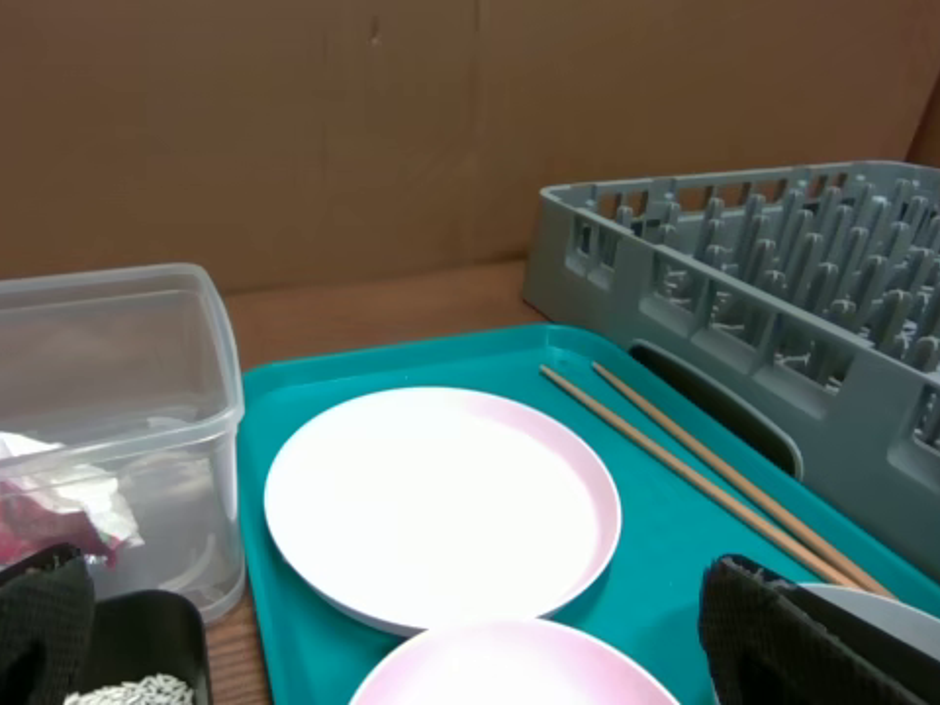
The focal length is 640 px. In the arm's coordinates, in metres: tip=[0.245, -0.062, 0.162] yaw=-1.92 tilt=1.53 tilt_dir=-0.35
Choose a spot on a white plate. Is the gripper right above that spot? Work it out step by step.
White plate: at (437, 498)
Going straight down, the gripper lands: below the picture
Error right in the picture ≈ 0.026 m
Error up in the picture ≈ 0.209 m
Picture right, in the arm's axes = (cos(yaw), sin(yaw)) = (cos(-1.92), sin(-1.92)) = (-0.342, -0.940)
Picture up, in the arm's axes = (-sin(yaw), cos(yaw)) = (0.940, -0.342)
Move = error right × picture right + error up × picture up = 0.026 × (-0.342, -0.940) + 0.209 × (0.940, -0.342) = (0.188, -0.096) m
New position = tip + move = (0.245, -0.062) + (0.188, -0.096) = (0.433, -0.158) m
Length of the move = √(0.188² + (-0.096)²) = 0.211 m
Lined up (within 0.02 m)? 0.211 ≥ 0.02, so no
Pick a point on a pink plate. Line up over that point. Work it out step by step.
Pink plate: at (506, 664)
Going straight down, the gripper lands: below the picture
Error right in the picture ≈ 0.044 m
Error up in the picture ≈ 0.083 m
Picture right, in the arm's axes = (cos(yaw), sin(yaw)) = (cos(-1.92), sin(-1.92)) = (-0.342, -0.940)
Picture up, in the arm's axes = (-sin(yaw), cos(yaw)) = (0.940, -0.342)
Move = error right × picture right + error up × picture up = 0.044 × (-0.342, -0.940) + 0.083 × (0.940, -0.342) = (0.063, -0.070) m
New position = tip + move = (0.245, -0.062) + (0.063, -0.070) = (0.308, -0.132) m
Length of the move = √(0.063² + (-0.070)²) = 0.094 m
Lined up already (within 0.02 m)? 0.094 ≥ 0.02, so no
